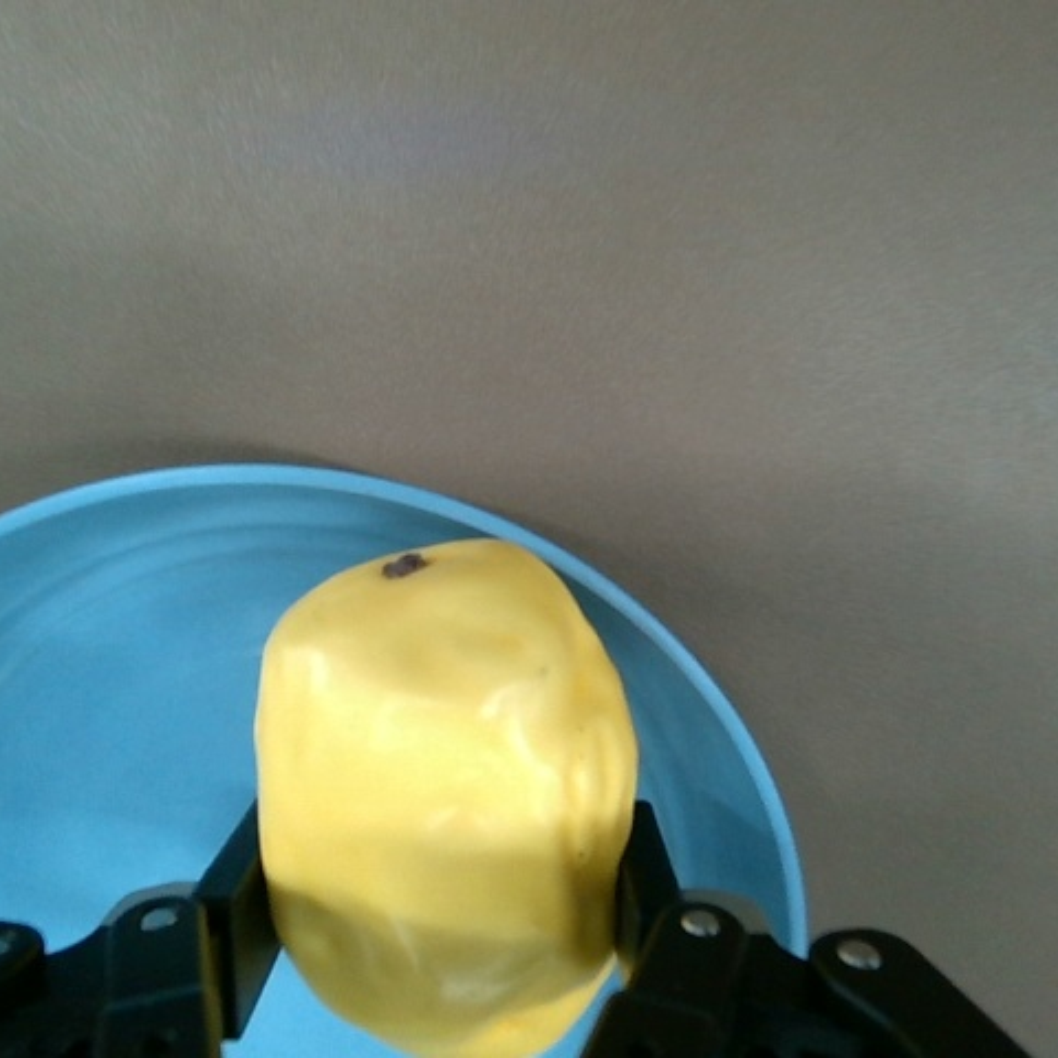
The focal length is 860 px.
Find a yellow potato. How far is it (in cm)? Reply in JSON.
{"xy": [446, 706], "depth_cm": 11.8}
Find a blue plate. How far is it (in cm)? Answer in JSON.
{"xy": [1, 682], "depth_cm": 16.2}
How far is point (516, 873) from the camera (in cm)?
12.1
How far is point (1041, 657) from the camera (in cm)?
17.7
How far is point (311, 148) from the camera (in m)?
0.152
